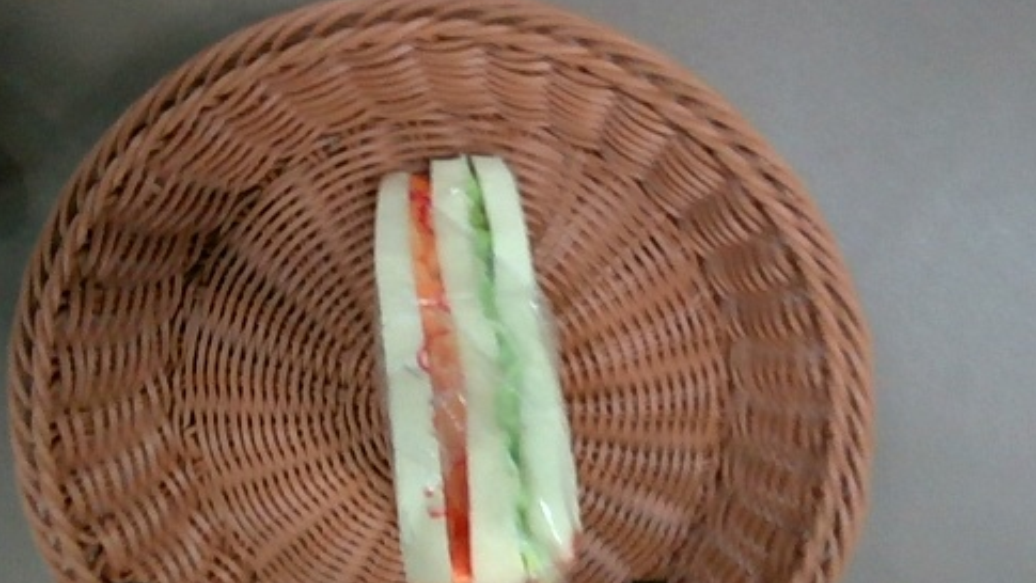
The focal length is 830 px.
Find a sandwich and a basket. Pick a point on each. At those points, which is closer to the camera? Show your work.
Sandwich: at (464, 396), depth ≈ 23.6 cm
Basket: at (163, 364), depth ≈ 31.9 cm
Comparison: 23.6 < 31.9
Answer: sandwich
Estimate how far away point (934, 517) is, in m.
0.34
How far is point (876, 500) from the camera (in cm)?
33.7
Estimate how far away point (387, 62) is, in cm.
27.3
